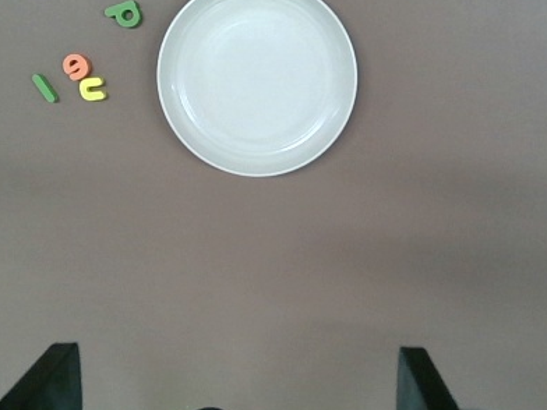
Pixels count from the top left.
depth of the spot at [67, 194]:
23.7 inches
depth of the spot at [306, 247]:
24.2 inches
depth of the spot at [28, 106]:
22.4 inches
